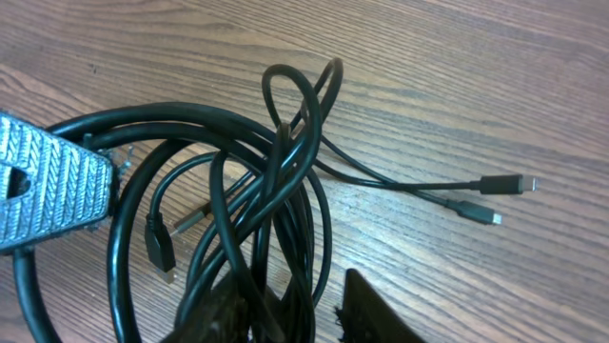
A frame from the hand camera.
which is deeper point (31, 157) or point (570, 27)
=> Point (570, 27).
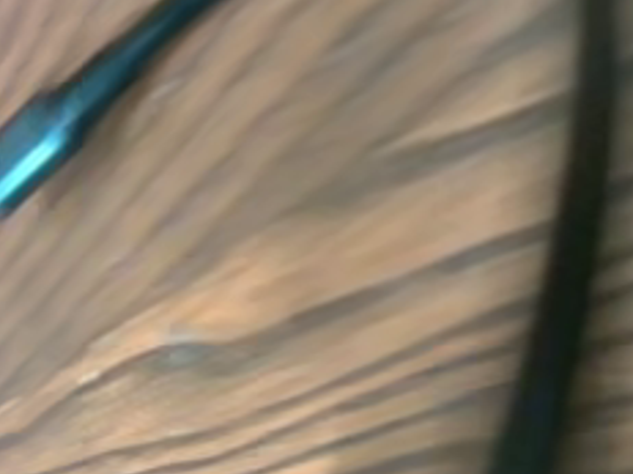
which is deeper point (335, 23) or point (590, 100)
=> Point (335, 23).
